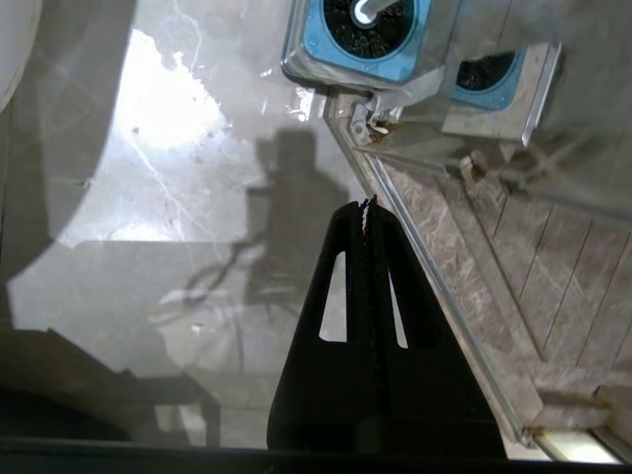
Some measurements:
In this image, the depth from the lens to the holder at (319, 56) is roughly 34 cm.
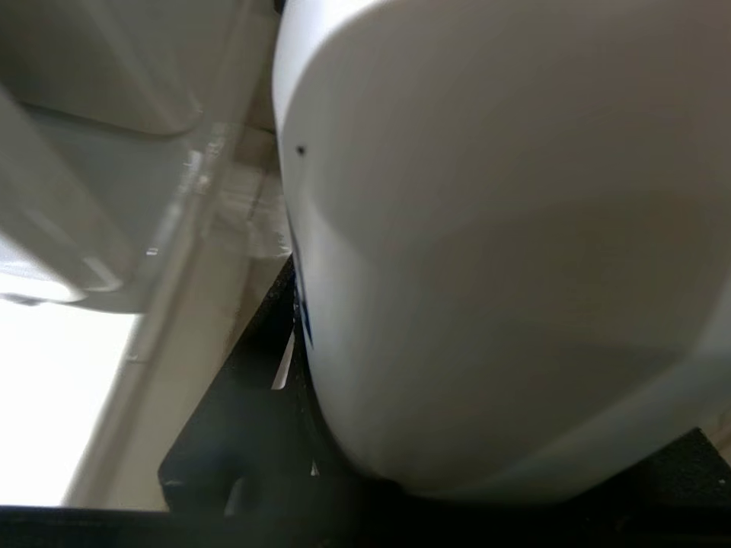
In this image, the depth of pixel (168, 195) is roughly 25 cm.
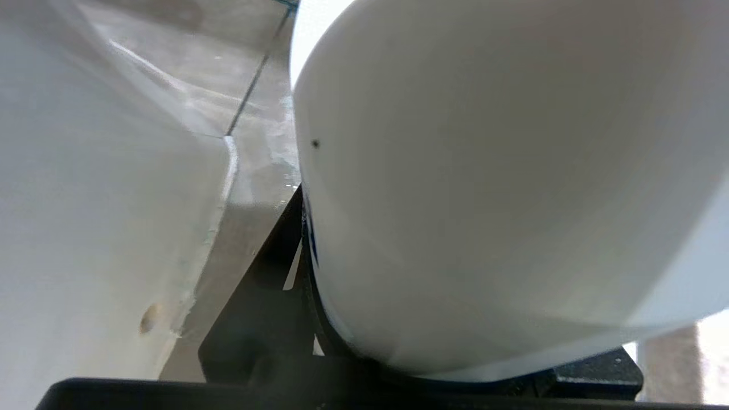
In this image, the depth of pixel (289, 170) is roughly 32 cm.
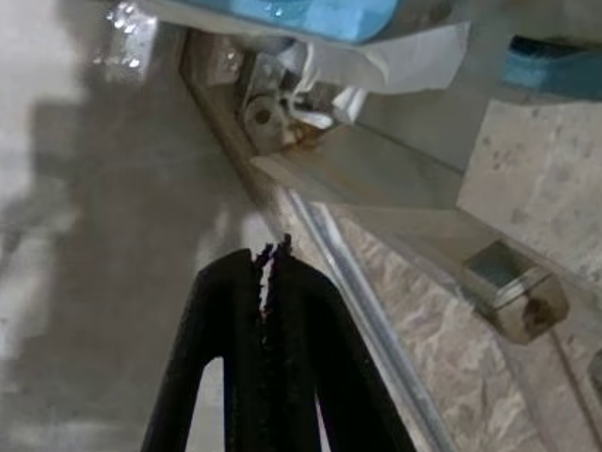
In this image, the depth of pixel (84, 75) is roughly 46 cm.
